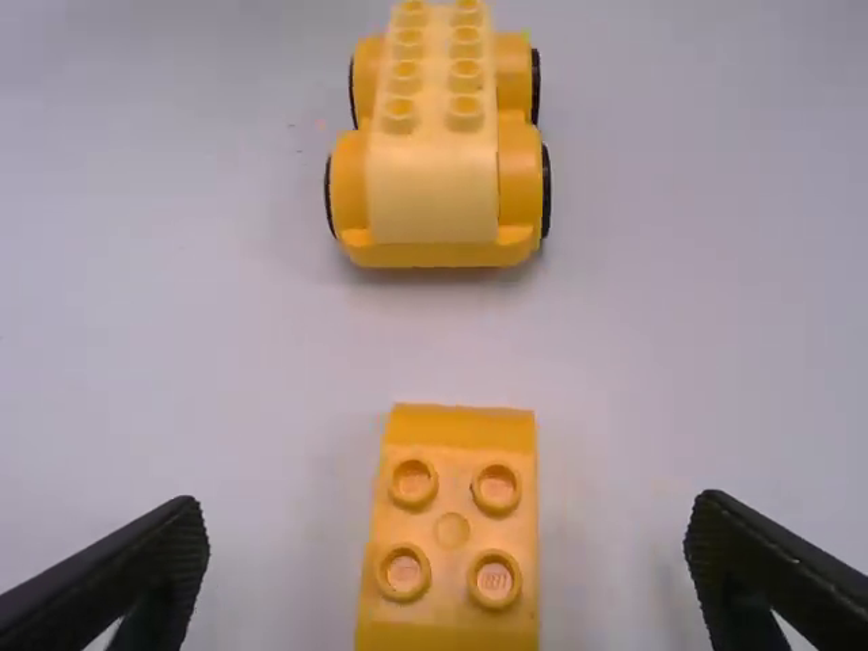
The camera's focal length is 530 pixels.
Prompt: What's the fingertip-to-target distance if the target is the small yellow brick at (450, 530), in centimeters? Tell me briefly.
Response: 0.4cm, roughly.

